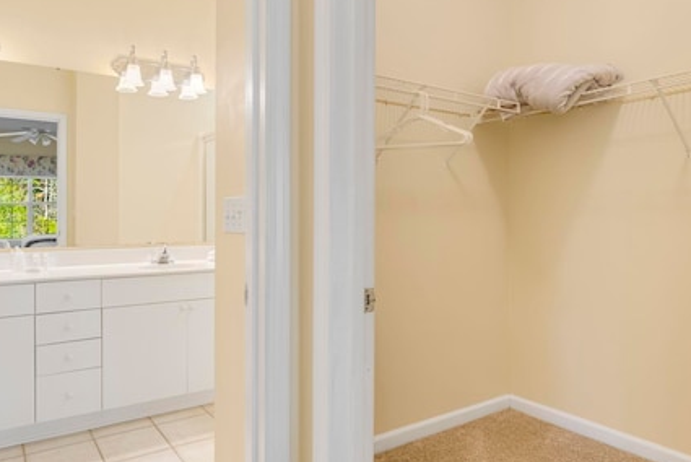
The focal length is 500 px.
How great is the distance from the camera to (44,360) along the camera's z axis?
2.31 m

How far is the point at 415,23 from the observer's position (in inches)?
91.7

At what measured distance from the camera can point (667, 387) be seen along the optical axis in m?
2.23

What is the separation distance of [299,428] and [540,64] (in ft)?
6.67

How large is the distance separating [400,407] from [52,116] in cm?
249

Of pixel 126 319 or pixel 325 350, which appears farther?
pixel 126 319

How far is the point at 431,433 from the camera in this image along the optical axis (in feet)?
8.02

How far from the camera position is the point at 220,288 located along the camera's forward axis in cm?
156

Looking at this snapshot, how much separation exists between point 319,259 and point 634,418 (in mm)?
1942

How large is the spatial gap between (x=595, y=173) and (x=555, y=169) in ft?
0.64

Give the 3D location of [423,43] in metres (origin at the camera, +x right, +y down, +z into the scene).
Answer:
(0.36, -0.88, 2.36)

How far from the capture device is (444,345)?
249 cm

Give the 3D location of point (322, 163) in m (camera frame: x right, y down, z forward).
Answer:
(-0.05, -0.15, 1.13)

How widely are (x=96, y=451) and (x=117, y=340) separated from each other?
52cm

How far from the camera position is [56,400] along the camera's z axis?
234 centimetres

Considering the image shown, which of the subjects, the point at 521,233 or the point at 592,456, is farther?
the point at 521,233

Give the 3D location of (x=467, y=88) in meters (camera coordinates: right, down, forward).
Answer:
(0.60, -0.72, 2.56)

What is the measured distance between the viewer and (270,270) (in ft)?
3.92

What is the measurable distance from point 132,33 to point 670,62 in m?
2.86

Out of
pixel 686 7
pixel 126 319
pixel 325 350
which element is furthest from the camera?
pixel 126 319

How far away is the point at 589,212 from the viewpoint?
2.47m

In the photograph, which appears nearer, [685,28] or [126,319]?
[685,28]

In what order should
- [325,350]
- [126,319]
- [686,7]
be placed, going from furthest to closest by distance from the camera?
[126,319] > [686,7] > [325,350]
